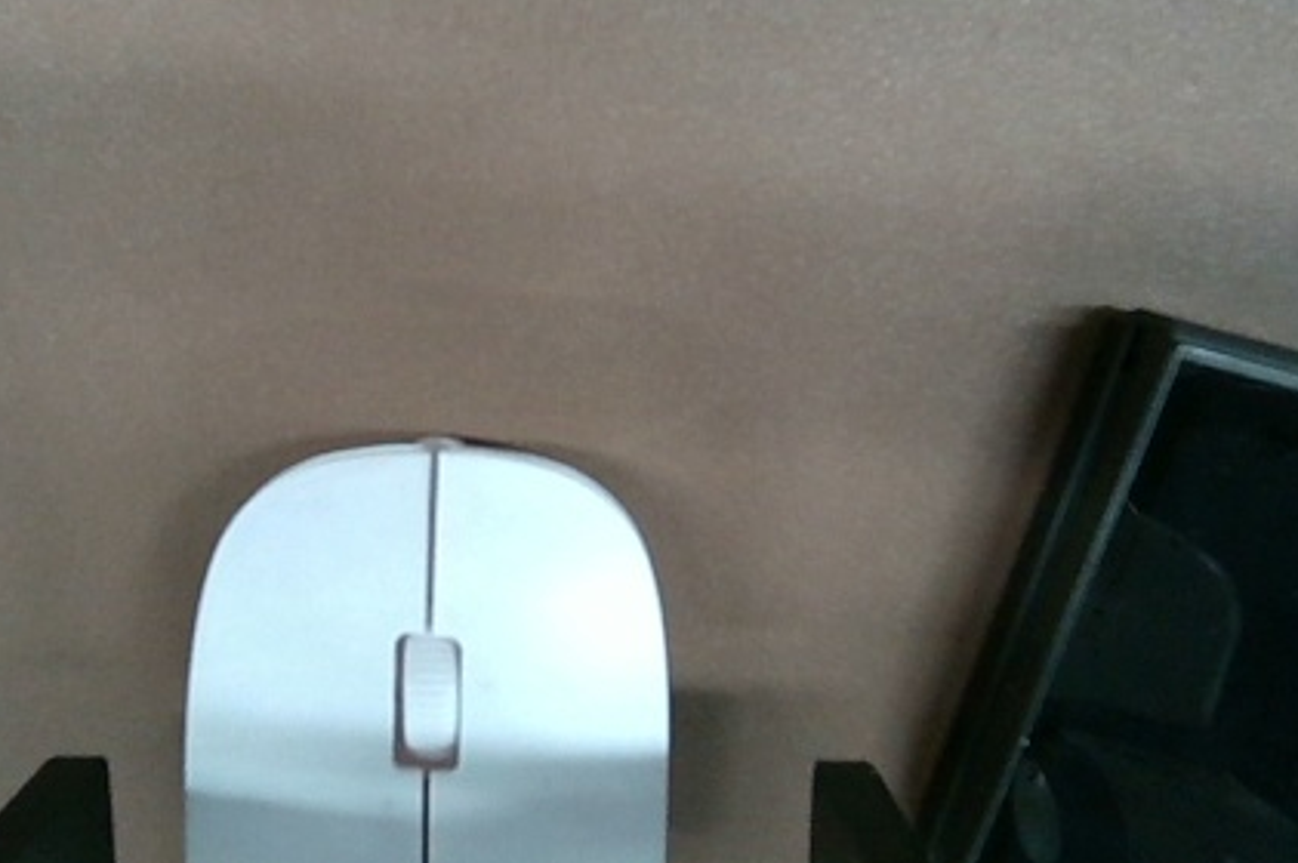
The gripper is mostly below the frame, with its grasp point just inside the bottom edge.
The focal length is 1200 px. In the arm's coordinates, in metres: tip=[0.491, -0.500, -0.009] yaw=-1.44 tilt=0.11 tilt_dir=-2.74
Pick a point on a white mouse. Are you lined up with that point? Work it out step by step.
White mouse: at (427, 784)
Spot straight below the gripper: (462, 831)
Error right in the image ≈ -0.002 m
Error up in the image ≈ 0.022 m
Image right, in the arm's axes = (cos(yaw), sin(yaw)) = (cos(-1.44), sin(-1.44)) = (0.130, -0.991)
Image up, in the arm's axes = (-sin(yaw), cos(yaw)) = (0.991, 0.130)
Move = error right * image right + error up * image up = -0.002 * (0.130, -0.991) + 0.022 * (0.991, 0.130) = (0.022, 0.005) m
New position = tip + move = (0.491, -0.500) + (0.022, 0.005) = (0.513, -0.495) m
Distance to move = sqrt(0.022^2 + 0.005^2) = 0.023 m
Lined up (within 0.02 m)? 0.023 >= 0.02, so no
